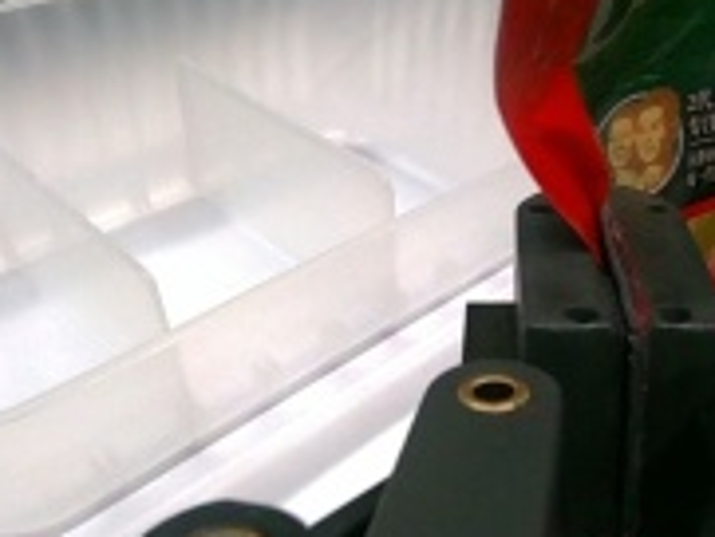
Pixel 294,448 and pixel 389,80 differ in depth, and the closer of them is pixel 294,448.
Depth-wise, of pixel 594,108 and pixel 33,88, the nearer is pixel 594,108.
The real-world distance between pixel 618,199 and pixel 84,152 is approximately 276 millimetres.
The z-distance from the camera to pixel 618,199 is 97 millimetres.
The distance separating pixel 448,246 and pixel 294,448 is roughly 83 millimetres.
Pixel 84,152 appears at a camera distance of 338 millimetres.
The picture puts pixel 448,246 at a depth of 290 millimetres.
